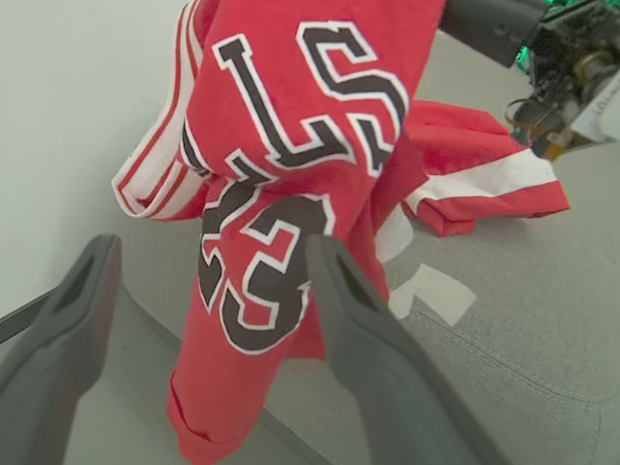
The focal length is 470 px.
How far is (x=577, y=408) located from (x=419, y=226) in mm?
180

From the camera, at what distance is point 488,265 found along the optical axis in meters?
0.452

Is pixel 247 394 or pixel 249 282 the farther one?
pixel 247 394

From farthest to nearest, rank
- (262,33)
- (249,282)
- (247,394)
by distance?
1. (247,394)
2. (249,282)
3. (262,33)

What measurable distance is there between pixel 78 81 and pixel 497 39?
0.464m

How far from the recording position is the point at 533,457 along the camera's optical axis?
40.8 cm

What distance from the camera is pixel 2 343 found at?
610 millimetres

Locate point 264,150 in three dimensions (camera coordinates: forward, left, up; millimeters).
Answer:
(150, 14, 26)

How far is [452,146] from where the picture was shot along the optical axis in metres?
0.455

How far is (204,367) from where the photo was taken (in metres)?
0.199

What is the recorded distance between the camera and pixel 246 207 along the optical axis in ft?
0.560

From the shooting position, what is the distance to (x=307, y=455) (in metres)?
0.615

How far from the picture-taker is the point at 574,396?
405mm

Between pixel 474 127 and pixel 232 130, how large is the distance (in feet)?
1.309

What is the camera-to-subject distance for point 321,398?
1.575 feet

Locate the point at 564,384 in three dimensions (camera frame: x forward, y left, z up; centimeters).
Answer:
(40.6, -19.1, -11.5)

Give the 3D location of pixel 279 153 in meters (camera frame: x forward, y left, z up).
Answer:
(0.149, 0.009, 0.025)

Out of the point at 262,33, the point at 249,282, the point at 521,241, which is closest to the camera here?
the point at 262,33

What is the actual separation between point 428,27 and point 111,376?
2.038ft

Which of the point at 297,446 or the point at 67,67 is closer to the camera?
the point at 67,67

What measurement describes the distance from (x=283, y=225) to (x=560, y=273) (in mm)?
389

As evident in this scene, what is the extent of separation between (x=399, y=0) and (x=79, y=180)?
1.762 ft
